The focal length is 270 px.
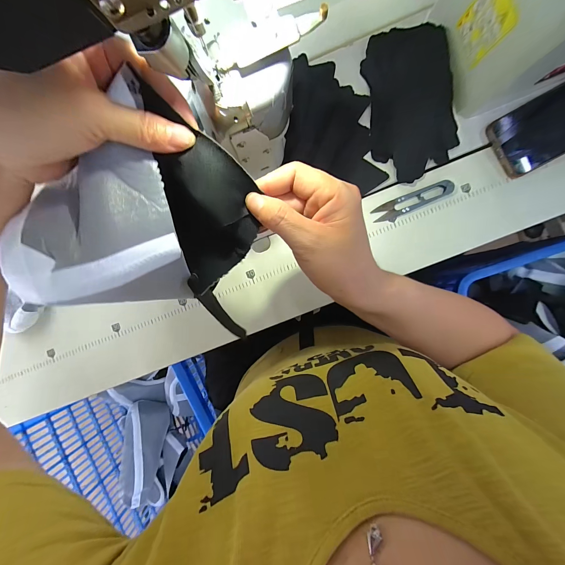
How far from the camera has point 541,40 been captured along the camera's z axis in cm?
22.9

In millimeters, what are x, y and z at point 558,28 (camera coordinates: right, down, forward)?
(219, -201, 216)

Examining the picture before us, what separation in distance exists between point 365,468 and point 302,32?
0.895ft

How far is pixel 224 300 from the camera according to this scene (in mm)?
361

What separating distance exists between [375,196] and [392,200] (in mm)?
22

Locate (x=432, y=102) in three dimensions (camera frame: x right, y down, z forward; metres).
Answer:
(0.181, -0.217, 0.328)

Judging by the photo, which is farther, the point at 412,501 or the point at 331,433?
the point at 331,433

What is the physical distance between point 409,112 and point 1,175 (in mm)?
383

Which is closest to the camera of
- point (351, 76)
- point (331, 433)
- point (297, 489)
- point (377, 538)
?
point (377, 538)

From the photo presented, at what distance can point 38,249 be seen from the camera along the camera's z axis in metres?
0.152

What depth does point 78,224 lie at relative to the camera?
162 millimetres

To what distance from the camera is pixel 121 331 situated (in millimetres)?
374

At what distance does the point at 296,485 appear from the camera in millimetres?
177

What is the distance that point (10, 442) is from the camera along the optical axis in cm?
21.5

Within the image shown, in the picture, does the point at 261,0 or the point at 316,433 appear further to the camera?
the point at 316,433

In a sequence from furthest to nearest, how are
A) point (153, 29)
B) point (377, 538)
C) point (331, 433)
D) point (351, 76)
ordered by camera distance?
point (351, 76), point (331, 433), point (377, 538), point (153, 29)

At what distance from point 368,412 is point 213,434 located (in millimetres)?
126

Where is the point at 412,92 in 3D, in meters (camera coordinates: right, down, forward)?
(0.154, -0.224, 0.321)

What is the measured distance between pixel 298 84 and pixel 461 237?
28.1cm

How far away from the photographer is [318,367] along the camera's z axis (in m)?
0.247

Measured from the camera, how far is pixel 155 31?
0.126 metres

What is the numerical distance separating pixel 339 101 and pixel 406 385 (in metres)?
0.319

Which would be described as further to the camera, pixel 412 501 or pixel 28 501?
pixel 28 501
